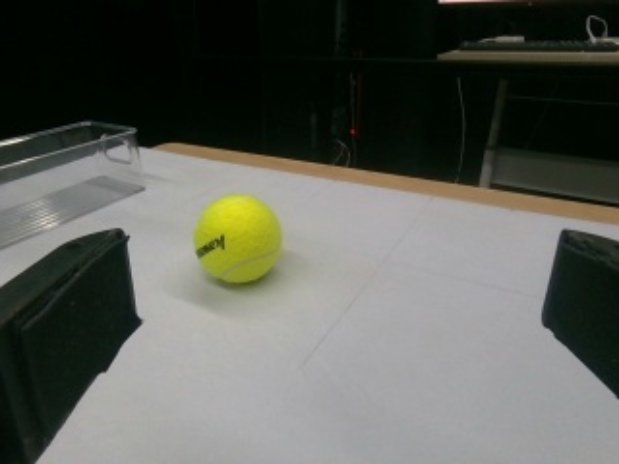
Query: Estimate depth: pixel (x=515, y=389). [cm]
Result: 22.6 cm
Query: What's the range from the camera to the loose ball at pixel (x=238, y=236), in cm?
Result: 28.7 cm
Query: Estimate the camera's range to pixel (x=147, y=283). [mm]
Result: 323 mm
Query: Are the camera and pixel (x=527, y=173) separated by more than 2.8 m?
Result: no
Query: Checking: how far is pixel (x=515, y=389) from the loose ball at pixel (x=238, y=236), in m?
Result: 0.188 m
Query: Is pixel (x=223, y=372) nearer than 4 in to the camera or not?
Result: no
